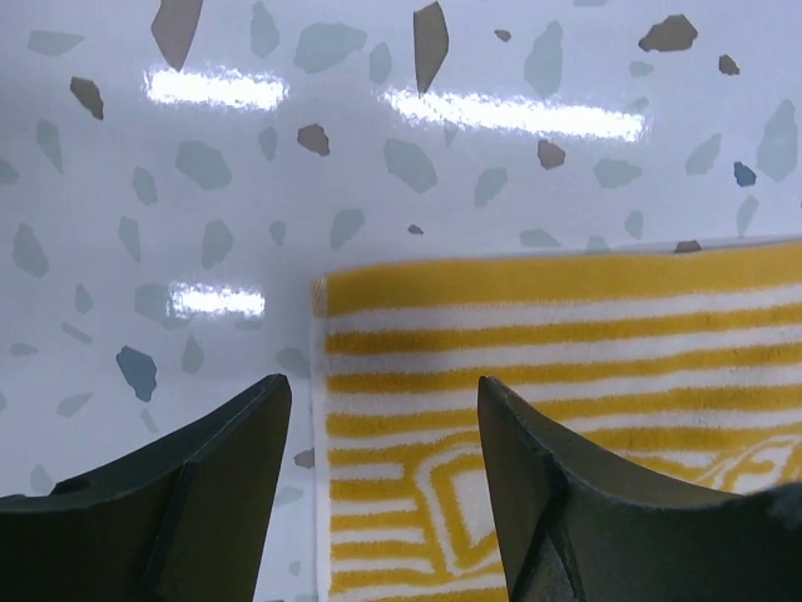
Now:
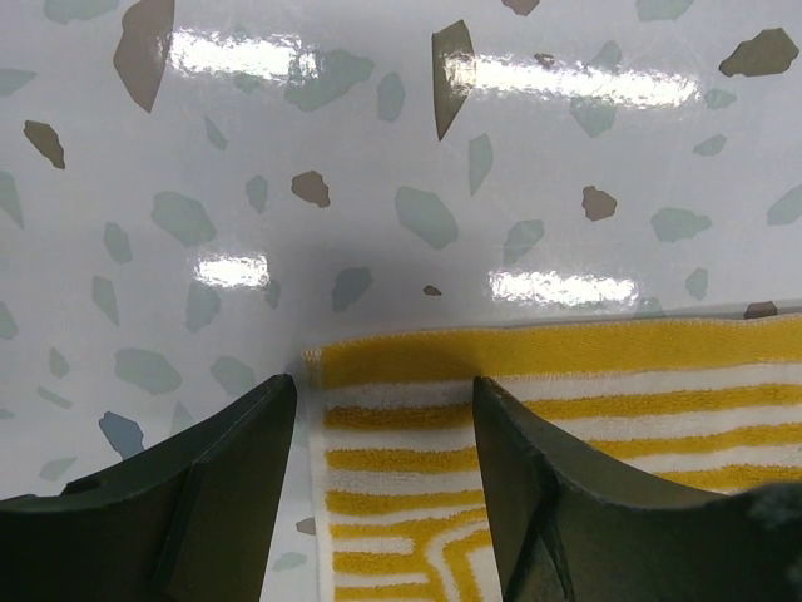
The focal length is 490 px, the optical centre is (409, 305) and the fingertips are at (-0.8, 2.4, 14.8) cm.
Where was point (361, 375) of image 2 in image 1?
[359, 302]
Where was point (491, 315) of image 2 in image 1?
[467, 249]
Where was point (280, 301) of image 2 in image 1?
[285, 239]
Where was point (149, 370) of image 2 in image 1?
[166, 305]
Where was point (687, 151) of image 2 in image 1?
[618, 111]
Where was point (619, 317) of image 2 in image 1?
[575, 253]
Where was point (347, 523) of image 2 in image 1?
[344, 448]
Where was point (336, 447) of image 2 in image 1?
[335, 372]
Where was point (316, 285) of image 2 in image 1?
[317, 224]
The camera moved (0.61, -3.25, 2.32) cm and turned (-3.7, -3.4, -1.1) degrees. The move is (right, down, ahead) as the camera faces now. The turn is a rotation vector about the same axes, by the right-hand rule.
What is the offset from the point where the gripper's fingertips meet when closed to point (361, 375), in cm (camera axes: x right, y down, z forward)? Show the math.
Match in image 1: (359, 302)
Lens distortion: small
With the camera's turn undone = (359, 302) rotated by (3.7, 3.4, 1.1) degrees = (389, 270)
Parallax in y = 270 - 375 = -105 px
Pixels from centre = 270 - 305 = -35 px
Depth = (focal length × move down - pixels from centre × move ahead) / parallax = (490 × (-3.25) - (-35) × 2.32) / (-105) = (-1592.5 - (-81.2)) / (-105) = -1511.3 / (-105) = 14.4 cm
Right of the camera = (x - centre x) × depth / focal length = (361 - 409) × 14.4 / 490 = -1.4 cm
Down from the camera = (y - centre y) × depth / focal length = (375 - 305) × 14.4 / 490 = 2.1 cm
Offset = (right, down, depth) - fingertips = (-1.4, 2.1, 14.4) - (-0.8, 2.4, 14.8) = (-0.6, -0.3, -0.4) cm
Between the fingers? yes
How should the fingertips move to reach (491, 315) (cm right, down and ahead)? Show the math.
Match in image 1: (467, 249)
Lens distortion: small
With the camera's turn undone = (467, 249) rotated by (3.7, 3.4, 1.1) degrees = (499, 217)
Parallax in y = 217 - 315 = -98 px
Pixels from centre = 217 - 305 = -88 px
Depth = (focal length × move down - pixels from centre × move ahead) / parallax = (490 × (-3.25) - (-88) × 2.32) / (-98) = (-1592.5 - (-204.16)) / (-98) = -1388.34 / (-98) = 14.2 cm
Right of the camera = (x - centre x) × depth / focal length = (491 - 409) × 14.2 / 490 = 2.4 cm
Down from the camera = (y - centre y) × depth / focal length = (315 - 305) × 14.2 / 490 = 0.3 cm
Offset = (right, down, depth) - fingertips = (2.4, 0.3, 14.2) - (-0.8, 2.4, 14.8) = (3.2, -2.1, -0.6) cm
Between the fingers? no
